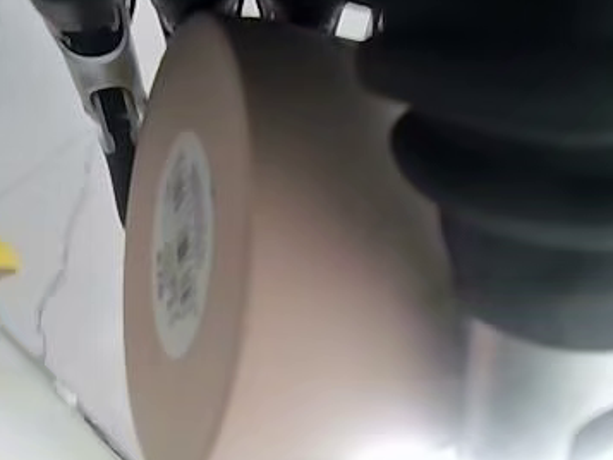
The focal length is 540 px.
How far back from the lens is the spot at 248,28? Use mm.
87 millimetres
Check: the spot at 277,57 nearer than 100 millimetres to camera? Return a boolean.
True
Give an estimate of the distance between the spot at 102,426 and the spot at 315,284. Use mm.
875 millimetres
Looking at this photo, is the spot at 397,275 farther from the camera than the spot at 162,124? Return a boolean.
False
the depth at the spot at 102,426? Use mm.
825 millimetres
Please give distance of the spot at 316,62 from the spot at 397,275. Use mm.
36 millimetres
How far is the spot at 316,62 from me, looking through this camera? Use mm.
86 millimetres
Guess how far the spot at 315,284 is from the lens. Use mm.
74 millimetres
